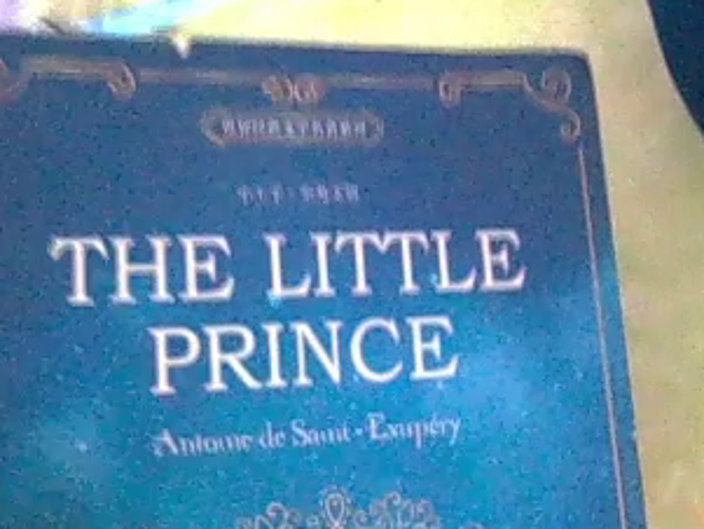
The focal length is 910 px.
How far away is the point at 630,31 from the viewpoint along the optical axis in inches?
10.89

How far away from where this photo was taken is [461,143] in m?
0.206

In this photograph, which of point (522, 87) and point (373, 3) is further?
point (373, 3)

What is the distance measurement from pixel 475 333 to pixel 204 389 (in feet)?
0.191

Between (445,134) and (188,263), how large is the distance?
6.3 cm

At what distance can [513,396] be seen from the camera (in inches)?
7.65

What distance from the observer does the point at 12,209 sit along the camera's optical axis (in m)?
0.188

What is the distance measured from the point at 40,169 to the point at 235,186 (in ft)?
0.126

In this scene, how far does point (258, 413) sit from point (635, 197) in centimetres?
13.8

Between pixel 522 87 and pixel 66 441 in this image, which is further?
pixel 522 87

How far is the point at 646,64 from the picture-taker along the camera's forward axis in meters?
0.271

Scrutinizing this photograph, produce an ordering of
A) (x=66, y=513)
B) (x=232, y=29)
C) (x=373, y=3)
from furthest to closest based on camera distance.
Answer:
(x=232, y=29), (x=373, y=3), (x=66, y=513)

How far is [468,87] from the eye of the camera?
8.22 inches

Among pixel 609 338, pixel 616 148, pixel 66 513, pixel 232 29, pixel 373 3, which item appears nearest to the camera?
pixel 66 513

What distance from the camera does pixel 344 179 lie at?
0.202m

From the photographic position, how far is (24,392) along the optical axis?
18.1 centimetres

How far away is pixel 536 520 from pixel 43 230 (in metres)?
0.117

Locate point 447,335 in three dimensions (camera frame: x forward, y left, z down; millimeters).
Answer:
(196, -21, 15)

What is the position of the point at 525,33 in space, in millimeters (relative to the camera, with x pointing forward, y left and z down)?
(304, -58, -77)

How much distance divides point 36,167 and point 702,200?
0.173 metres

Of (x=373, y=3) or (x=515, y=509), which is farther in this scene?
(x=373, y=3)

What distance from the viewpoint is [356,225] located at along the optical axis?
200 mm

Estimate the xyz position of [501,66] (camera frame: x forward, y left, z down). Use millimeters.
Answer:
(211, -35, -46)
